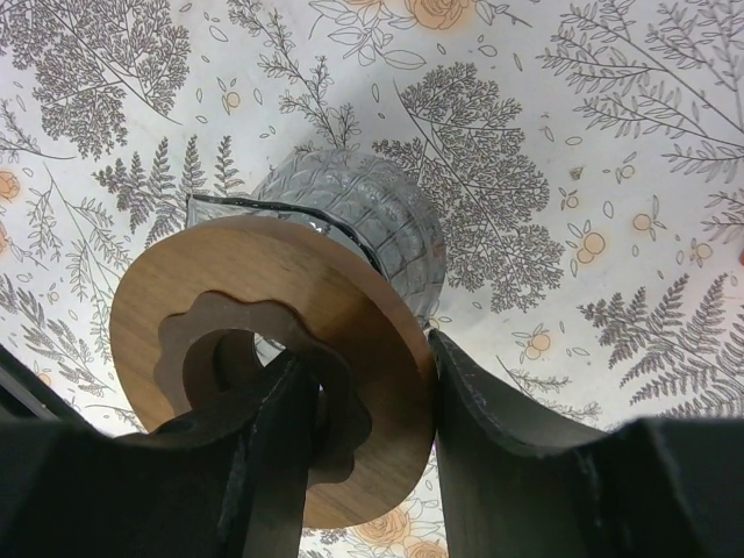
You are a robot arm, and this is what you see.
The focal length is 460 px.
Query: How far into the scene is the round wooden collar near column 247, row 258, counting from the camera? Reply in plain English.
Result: Looking through the camera, the round wooden collar near column 247, row 258 is about 11.1 cm away.
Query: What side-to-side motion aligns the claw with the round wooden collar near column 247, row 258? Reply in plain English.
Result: The side offset from the fingertips to the round wooden collar near column 247, row 258 works out to 3.0 cm to the left.
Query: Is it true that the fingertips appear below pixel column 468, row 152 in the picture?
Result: Yes.
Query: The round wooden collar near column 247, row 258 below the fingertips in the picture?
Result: No.
